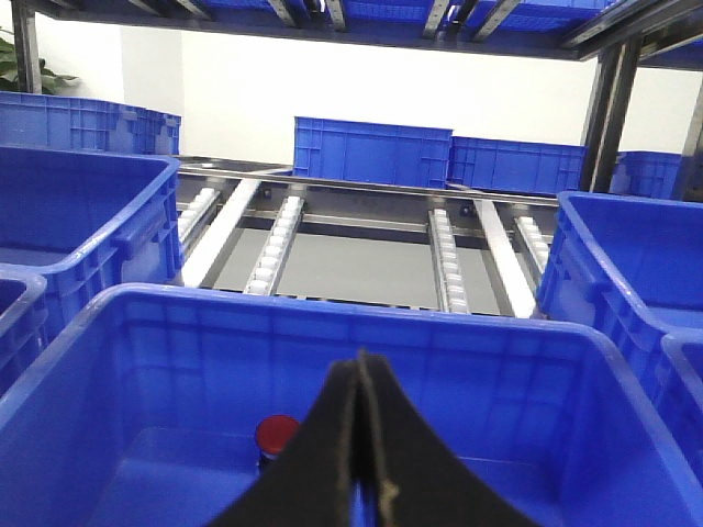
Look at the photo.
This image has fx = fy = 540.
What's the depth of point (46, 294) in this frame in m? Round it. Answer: About 0.47 m
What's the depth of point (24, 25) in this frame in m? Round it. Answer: About 1.84 m
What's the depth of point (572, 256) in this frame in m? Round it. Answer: About 0.65 m
